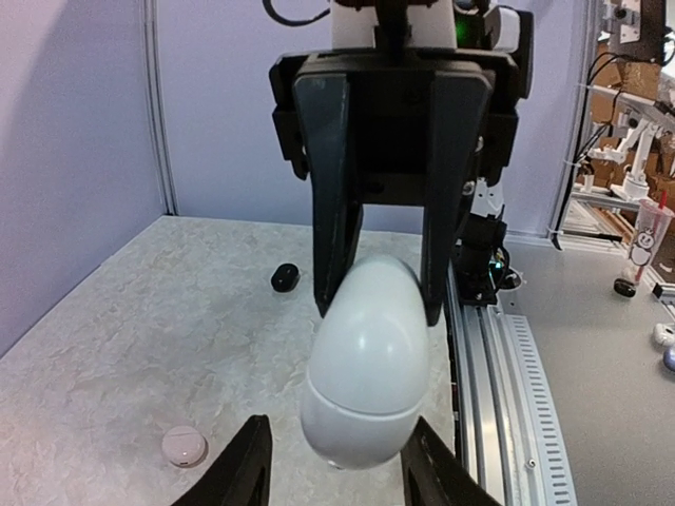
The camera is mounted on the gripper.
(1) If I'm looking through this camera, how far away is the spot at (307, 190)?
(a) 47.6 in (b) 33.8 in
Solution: b
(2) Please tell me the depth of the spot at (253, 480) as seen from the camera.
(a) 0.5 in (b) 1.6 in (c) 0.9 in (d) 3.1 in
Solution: d
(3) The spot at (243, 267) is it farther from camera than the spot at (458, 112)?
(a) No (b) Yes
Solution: b
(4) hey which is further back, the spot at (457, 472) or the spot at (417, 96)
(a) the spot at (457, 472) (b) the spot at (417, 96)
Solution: b
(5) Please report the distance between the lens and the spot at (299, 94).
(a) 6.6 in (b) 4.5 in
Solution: b
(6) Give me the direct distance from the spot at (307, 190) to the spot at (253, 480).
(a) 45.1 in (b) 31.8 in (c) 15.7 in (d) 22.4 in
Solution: b
